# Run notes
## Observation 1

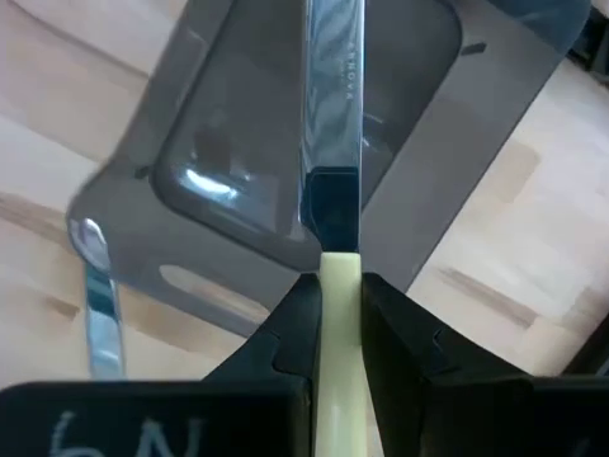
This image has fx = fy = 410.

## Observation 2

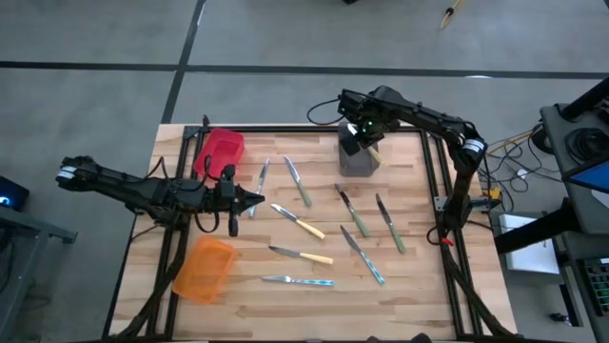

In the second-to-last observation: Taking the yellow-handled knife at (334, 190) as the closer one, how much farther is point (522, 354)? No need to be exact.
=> About 0.19 m further away.
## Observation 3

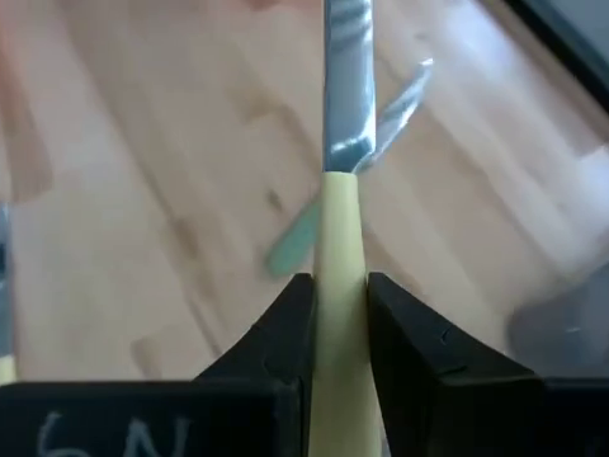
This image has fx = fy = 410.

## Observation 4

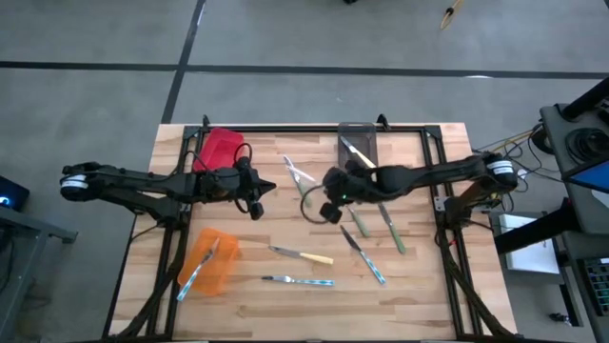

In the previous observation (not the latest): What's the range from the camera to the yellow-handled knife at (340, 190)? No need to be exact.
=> Close to 0.11 m.
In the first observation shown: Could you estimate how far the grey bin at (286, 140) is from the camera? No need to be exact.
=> Close to 0.24 m.
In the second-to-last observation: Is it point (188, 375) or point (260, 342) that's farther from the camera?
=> Point (188, 375) is further.
